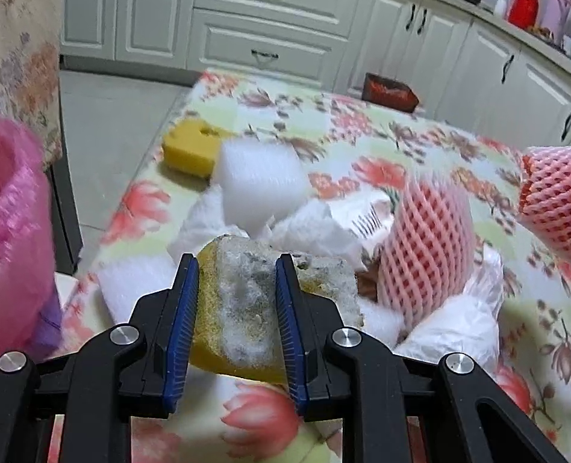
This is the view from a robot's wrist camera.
<question>How do point [162, 364] and point [196, 12] compare, which is closer to the camera? Tell me briefly.</question>
<answer>Of point [196, 12] and point [162, 364], the one nearer the lens is point [162, 364].</answer>
<question>Depth to point [219, 412], please. Roughly is fine. Tell me briefly.</question>
<answer>In camera coordinates, point [219, 412] has a depth of 20 centimetres.</answer>
<question>Depth to point [141, 264], please. Roughly is fine. Tell me briefly.</question>
<answer>The estimated depth of point [141, 264] from the camera is 22 centimetres.</answer>
<question>depth of point [153, 32]
Roughly is fine. Tell me briefly.</question>
<answer>The z-distance from the camera to point [153, 32] is 148 centimetres.</answer>
<question>is point [452, 122] behind point [461, 226] depth-wise
Yes or no?</question>
<answer>Yes</answer>
<question>how far between point [461, 226] and point [162, 364]
Roughly is fine. Tell me briefly.</question>
<answer>The distance of point [461, 226] from point [162, 364] is about 23 centimetres.</answer>
